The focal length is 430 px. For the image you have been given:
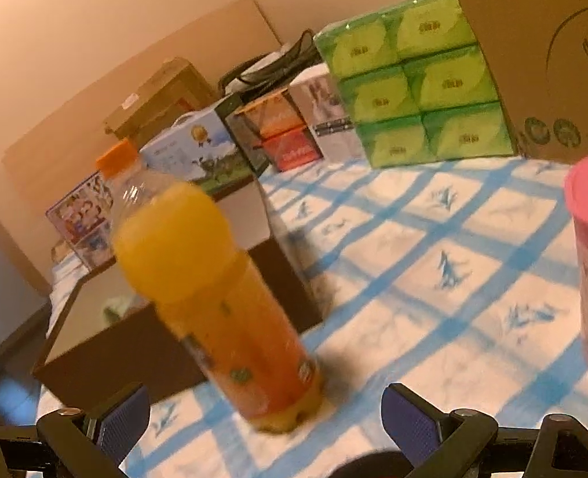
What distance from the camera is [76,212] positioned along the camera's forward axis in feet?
3.302

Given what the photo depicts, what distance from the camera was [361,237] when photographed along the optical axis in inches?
22.43

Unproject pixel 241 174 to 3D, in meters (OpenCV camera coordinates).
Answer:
(-0.124, -0.158, 1.037)

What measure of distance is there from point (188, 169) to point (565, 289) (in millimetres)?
933

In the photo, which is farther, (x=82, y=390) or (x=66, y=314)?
(x=66, y=314)

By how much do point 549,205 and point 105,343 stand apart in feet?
1.696

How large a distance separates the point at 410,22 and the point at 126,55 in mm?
1555

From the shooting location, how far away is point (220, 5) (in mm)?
1823

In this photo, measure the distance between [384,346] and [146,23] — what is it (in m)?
1.863

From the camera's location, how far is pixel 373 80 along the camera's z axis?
64.0 cm

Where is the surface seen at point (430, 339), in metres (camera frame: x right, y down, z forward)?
(0.123, 0.087, 0.365)

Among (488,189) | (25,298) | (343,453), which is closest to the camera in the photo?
(343,453)

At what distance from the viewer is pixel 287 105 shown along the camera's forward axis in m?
0.881

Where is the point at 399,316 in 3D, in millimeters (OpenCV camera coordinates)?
(104, 74, 414)

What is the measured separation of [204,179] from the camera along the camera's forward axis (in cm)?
108.1

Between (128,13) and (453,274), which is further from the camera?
(128,13)

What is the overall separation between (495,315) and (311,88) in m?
0.558

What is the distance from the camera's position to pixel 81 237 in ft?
3.348

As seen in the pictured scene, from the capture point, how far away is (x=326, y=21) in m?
1.564

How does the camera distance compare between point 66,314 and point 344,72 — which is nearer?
point 66,314

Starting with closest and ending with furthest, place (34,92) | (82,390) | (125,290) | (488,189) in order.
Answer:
(82,390) < (488,189) < (125,290) < (34,92)

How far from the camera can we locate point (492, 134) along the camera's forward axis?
1.832ft

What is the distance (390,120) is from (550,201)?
307 millimetres
